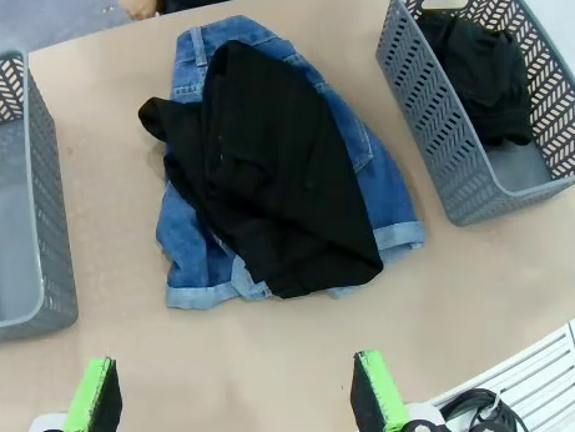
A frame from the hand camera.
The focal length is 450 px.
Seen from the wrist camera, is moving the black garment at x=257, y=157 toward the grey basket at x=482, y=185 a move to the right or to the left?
right
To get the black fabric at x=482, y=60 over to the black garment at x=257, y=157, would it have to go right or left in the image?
left
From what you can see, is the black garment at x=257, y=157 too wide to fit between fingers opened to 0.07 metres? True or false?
true
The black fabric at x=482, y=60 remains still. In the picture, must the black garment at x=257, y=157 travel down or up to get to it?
up
